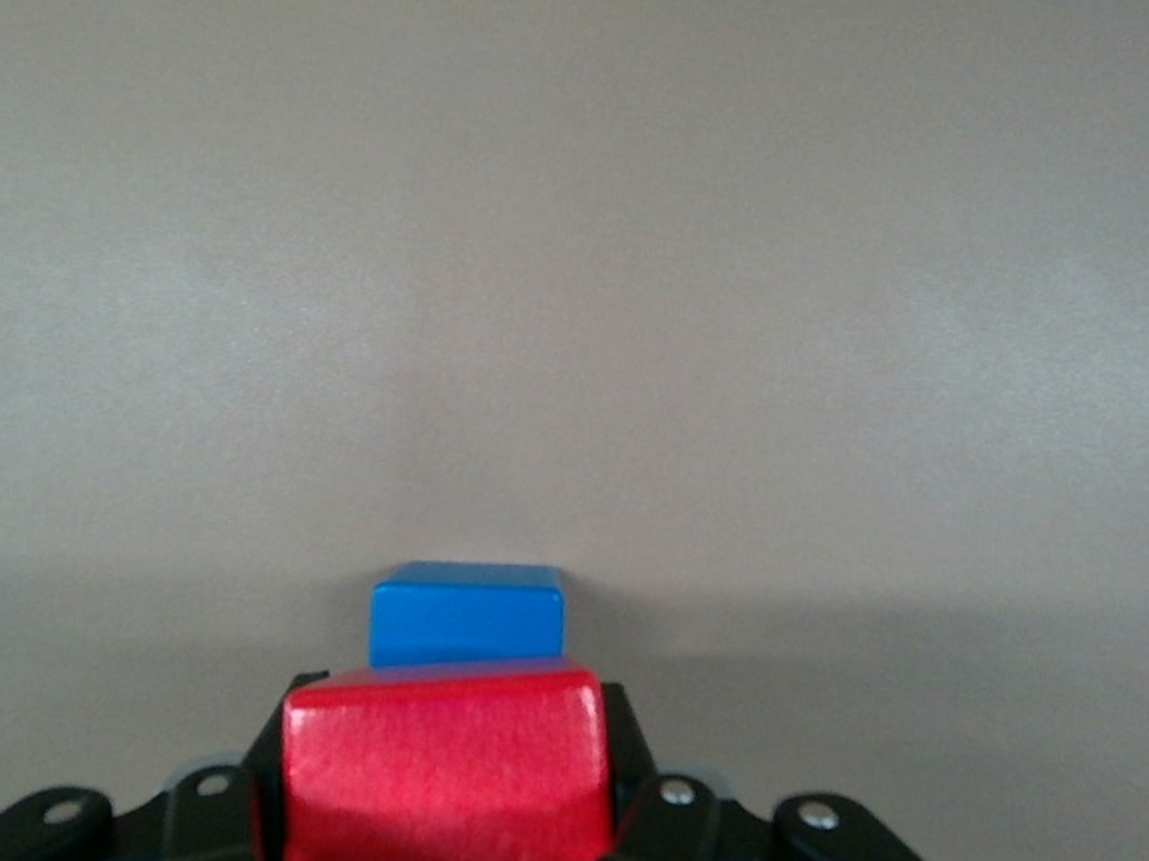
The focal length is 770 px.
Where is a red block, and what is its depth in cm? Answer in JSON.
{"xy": [448, 786], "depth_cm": 11.9}
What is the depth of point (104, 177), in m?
0.25
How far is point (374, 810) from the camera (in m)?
0.12
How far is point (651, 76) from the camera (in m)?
0.24
